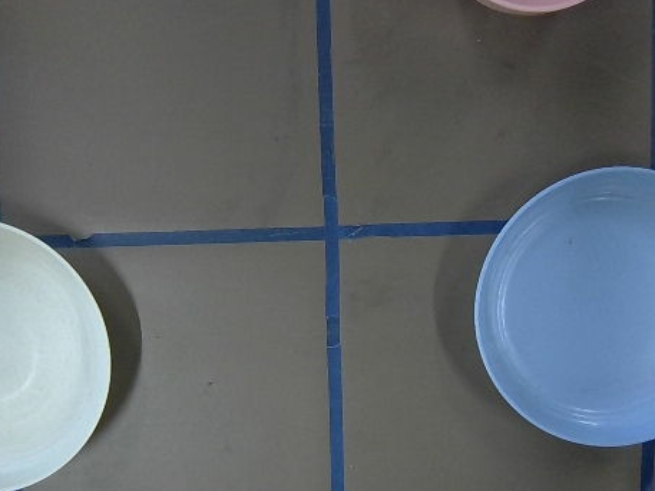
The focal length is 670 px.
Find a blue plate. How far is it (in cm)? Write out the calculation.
Location: (615, 302)
Edges: (614, 168), (614, 444)
Apparent span = 444 − 168 = 276 px
True span ≈ 19.9 cm
Distance = focal length × true span / apparent span = 670 × 19.9 / 276 = 48.3 cm
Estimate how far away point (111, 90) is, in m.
0.480
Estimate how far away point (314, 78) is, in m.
0.479
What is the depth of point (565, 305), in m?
0.493
